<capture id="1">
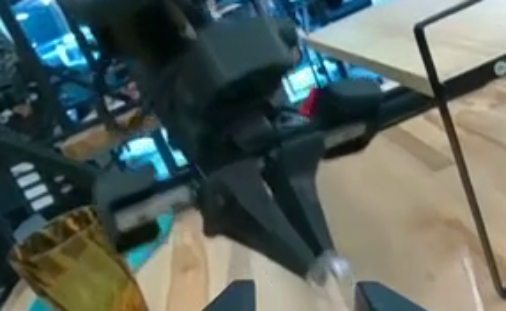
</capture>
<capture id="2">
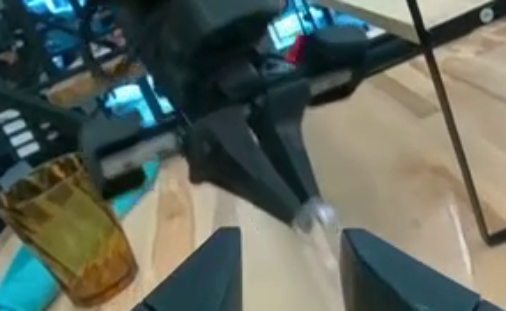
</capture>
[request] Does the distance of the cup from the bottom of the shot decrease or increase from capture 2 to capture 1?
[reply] decrease
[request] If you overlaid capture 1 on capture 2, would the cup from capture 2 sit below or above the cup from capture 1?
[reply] above
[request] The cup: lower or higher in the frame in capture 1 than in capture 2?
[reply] lower
